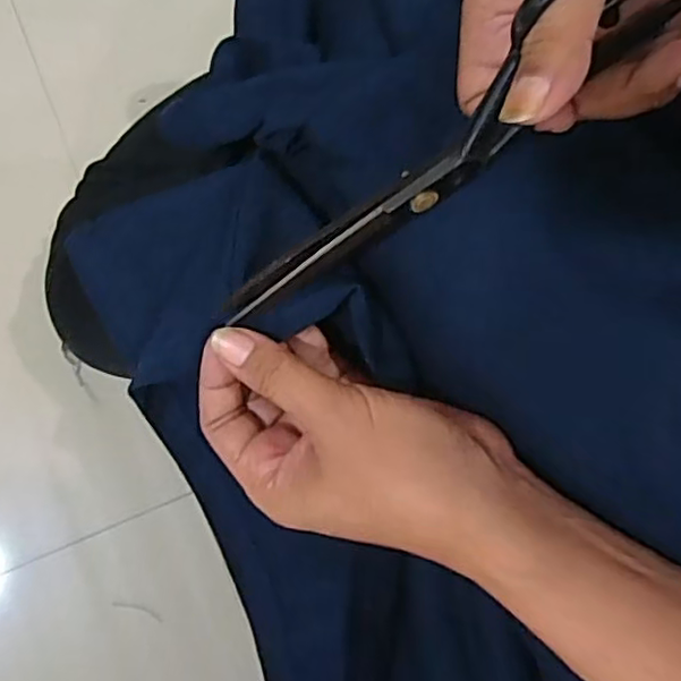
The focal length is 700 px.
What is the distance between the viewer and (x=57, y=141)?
532 mm

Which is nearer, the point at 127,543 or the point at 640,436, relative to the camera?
the point at 640,436

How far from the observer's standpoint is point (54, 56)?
540 mm

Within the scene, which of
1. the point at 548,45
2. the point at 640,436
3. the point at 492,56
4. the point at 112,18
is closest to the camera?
the point at 548,45

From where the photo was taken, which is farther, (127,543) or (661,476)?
(127,543)

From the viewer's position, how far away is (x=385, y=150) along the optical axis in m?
0.343

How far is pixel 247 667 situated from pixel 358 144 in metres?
0.376

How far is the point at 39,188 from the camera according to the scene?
0.528 metres

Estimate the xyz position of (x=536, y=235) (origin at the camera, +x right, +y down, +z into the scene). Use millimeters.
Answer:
(81, -46, 308)

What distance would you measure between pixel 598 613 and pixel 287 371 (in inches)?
5.75

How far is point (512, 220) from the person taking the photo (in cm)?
30.9

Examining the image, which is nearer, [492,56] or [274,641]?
[492,56]

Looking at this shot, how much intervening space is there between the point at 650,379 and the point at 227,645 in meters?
0.353

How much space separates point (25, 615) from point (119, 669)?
75mm

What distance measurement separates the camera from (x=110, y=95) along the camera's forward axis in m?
0.547

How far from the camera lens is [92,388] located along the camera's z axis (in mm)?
522

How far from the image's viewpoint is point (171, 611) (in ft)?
1.702

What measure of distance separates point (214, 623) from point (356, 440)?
11.41 inches

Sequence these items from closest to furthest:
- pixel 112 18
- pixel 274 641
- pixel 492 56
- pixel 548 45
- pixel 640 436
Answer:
pixel 548 45 → pixel 492 56 → pixel 640 436 → pixel 274 641 → pixel 112 18

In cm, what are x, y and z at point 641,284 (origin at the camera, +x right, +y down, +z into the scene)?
(11.9, -2.5, 30.2)

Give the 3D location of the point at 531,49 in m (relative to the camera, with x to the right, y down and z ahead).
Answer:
(0.067, -0.104, 0.248)

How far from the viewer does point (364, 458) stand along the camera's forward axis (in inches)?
11.74

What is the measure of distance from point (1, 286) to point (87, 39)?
22.3 centimetres
